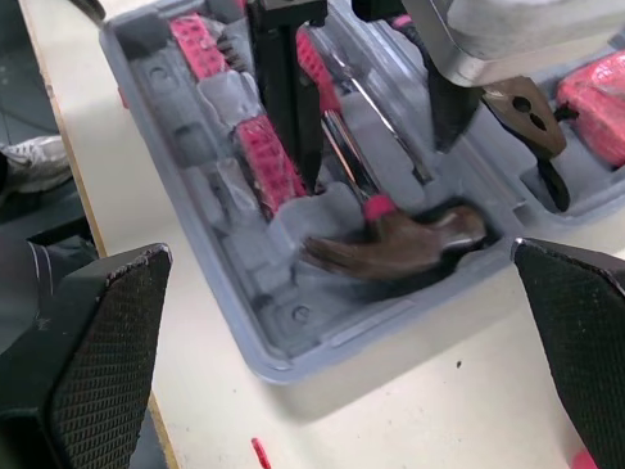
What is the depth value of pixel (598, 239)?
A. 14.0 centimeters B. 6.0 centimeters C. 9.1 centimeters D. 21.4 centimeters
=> D. 21.4 centimeters
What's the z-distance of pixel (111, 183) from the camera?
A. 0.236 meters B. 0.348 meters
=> A. 0.236 meters
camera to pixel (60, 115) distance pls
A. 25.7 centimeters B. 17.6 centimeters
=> A. 25.7 centimeters
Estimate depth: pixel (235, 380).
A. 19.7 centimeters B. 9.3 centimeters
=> A. 19.7 centimeters
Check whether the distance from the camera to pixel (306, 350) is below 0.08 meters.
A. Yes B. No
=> B. No
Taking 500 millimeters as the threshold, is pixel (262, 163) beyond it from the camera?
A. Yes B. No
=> B. No
